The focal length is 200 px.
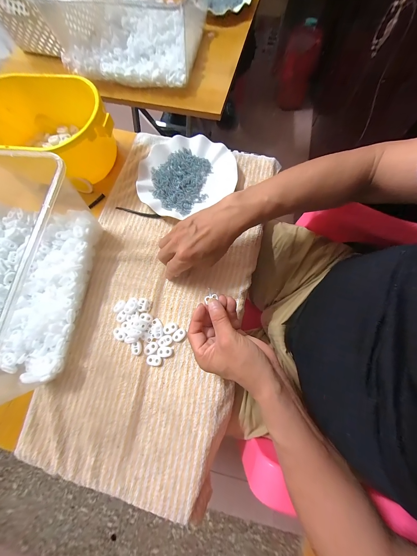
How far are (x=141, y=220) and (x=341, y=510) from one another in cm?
46.5

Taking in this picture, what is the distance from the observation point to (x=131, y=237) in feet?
1.22

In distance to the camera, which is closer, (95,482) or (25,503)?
(95,482)

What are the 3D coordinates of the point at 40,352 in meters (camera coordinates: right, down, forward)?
(-0.249, 0.110, 0.300)

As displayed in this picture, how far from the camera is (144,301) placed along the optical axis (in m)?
0.33

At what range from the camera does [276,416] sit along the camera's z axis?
0.758 feet

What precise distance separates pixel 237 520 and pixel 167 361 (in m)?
0.74

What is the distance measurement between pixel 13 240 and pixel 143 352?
287 millimetres

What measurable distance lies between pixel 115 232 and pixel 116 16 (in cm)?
57.2

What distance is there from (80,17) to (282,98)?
986 mm

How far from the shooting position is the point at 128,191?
400 millimetres

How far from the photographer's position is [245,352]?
0.776 feet

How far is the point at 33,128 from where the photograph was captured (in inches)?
16.69

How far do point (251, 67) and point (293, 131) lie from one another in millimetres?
401

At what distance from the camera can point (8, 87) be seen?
367 millimetres

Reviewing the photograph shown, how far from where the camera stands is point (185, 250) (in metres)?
0.27

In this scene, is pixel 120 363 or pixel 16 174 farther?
pixel 16 174

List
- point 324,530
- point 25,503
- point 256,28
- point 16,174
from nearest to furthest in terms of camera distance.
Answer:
point 324,530, point 16,174, point 25,503, point 256,28

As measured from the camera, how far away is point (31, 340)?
0.30 meters

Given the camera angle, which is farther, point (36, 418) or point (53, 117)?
point (53, 117)

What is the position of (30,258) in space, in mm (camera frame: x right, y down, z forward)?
(-298, -33, 339)

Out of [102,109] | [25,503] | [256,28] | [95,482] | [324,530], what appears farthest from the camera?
[256,28]

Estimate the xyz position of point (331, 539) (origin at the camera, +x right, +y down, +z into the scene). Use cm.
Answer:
(12.1, 25.7, 19.9)
